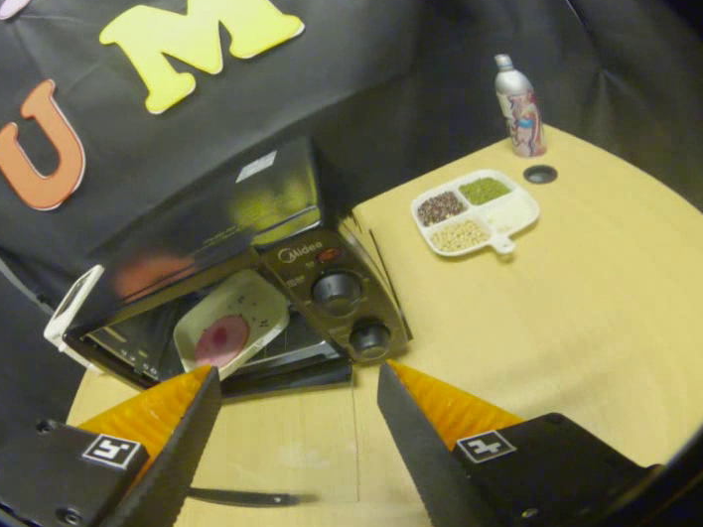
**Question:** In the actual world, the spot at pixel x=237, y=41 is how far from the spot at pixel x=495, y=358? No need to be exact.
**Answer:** 27 in

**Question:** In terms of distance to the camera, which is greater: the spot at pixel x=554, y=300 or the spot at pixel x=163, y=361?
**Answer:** the spot at pixel x=163, y=361

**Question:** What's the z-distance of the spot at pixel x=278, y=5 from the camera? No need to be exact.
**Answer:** 16 in

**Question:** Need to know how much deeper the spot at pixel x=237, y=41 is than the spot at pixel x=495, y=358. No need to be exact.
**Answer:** 6 in

